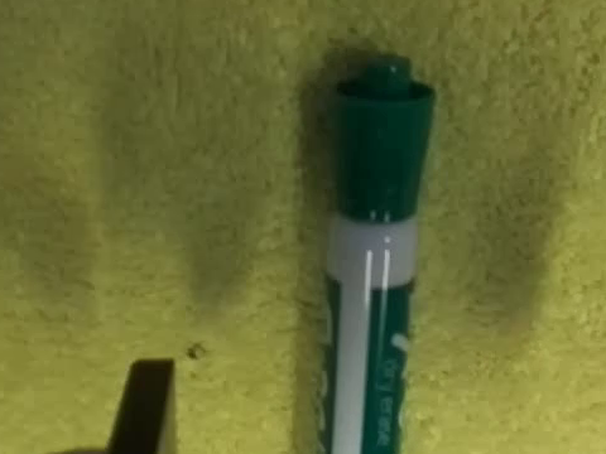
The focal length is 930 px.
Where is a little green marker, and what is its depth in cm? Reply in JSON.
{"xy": [383, 100], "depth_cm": 16.2}
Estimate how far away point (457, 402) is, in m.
0.20
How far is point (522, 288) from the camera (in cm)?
19.0
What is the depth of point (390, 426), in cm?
18.7
